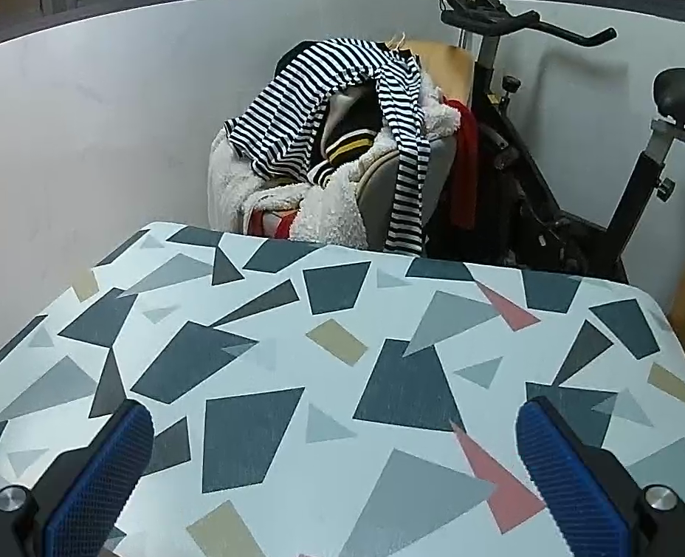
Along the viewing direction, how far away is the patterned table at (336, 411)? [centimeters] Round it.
47 cm.
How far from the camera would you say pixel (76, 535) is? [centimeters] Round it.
7 cm.
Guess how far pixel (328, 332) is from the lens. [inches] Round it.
23 in.
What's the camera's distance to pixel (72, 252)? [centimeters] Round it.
120 cm.
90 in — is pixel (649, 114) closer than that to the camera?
Yep.
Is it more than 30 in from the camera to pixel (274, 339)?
Nope.
